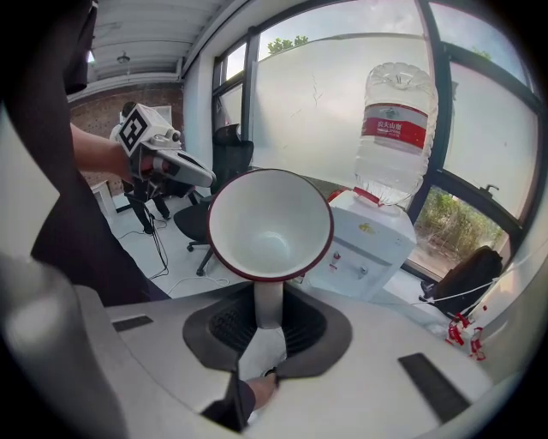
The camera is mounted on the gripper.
### How much is the distance from pixel (325, 173) to the cup at (270, 225)? Roughly is fine.
About 108cm.

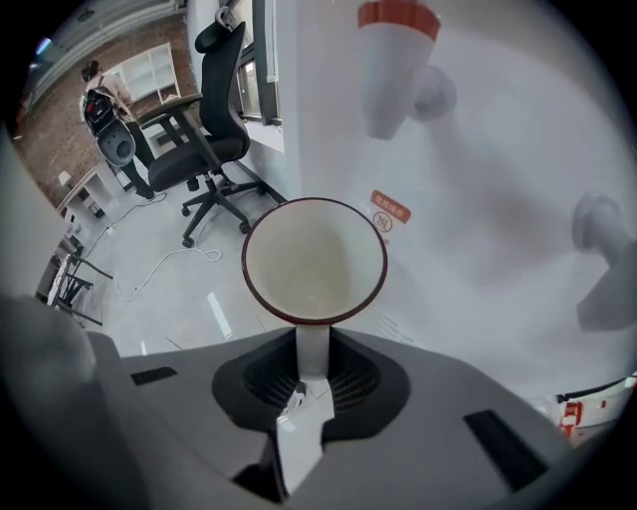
### How much is the distance from pixel (380, 223) to pixel (310, 256)? Roughly is fine.
About 7cm.

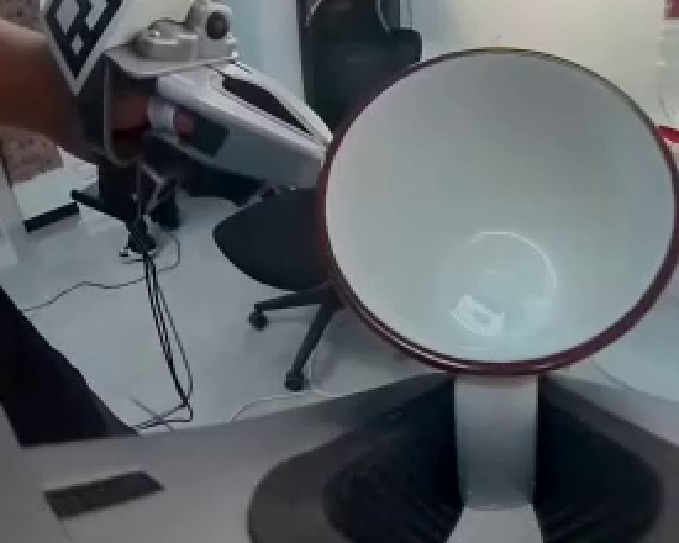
### How much is the distance from the cup at (502, 213) to pixel (201, 28)? Roughly is fine.
About 22cm.

